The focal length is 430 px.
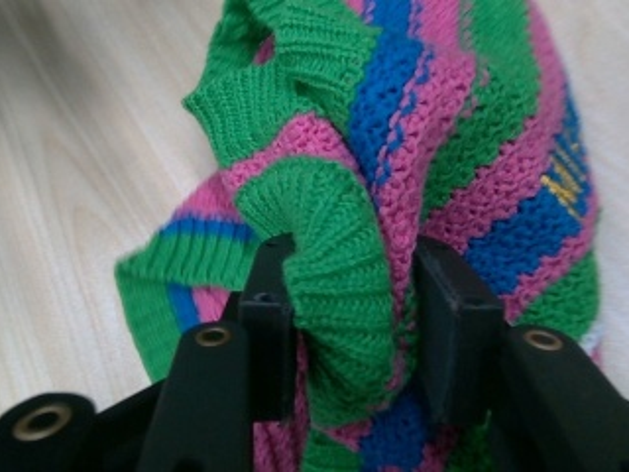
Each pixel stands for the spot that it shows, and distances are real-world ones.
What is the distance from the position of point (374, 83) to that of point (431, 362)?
0.06 meters

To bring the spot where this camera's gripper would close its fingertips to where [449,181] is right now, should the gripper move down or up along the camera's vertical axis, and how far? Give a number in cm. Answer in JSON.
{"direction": "up", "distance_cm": 2.1}

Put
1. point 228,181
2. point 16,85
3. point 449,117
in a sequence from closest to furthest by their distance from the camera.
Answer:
point 449,117 < point 228,181 < point 16,85

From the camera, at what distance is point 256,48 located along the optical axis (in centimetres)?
14.1

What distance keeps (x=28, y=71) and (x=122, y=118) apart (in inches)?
2.67

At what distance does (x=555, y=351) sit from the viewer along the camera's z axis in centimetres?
6.4

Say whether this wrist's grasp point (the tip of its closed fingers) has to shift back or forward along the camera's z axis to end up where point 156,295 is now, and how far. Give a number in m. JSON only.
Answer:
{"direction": "forward", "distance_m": 0.020}

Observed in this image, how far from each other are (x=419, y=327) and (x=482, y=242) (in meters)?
0.03

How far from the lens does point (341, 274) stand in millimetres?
79

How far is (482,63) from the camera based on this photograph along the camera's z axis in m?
0.09

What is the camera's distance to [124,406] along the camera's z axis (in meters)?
0.07

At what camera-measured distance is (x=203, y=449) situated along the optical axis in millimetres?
47

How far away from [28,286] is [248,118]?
0.381 feet

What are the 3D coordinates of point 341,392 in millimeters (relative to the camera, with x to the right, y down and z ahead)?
(5, 31, 84)

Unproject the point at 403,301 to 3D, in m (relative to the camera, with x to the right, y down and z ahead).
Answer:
(0.018, 0.013, 0.087)

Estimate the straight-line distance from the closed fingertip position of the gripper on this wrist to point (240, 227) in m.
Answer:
0.04

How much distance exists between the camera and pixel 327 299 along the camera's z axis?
0.08 metres

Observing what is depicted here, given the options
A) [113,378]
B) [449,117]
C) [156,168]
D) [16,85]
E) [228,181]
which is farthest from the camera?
[16,85]

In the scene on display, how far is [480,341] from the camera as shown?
7.1 centimetres

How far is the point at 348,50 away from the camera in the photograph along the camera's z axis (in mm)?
94

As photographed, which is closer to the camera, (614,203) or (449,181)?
(449,181)

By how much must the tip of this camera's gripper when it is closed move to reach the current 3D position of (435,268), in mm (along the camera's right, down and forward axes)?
(16, -2, -29)

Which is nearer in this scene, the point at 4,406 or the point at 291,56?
the point at 291,56

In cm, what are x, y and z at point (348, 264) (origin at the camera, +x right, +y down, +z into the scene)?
(0.6, 0.5, 7.9)

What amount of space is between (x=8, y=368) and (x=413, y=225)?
15.5cm

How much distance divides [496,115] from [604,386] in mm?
57

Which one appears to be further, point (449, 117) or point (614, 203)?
point (614, 203)
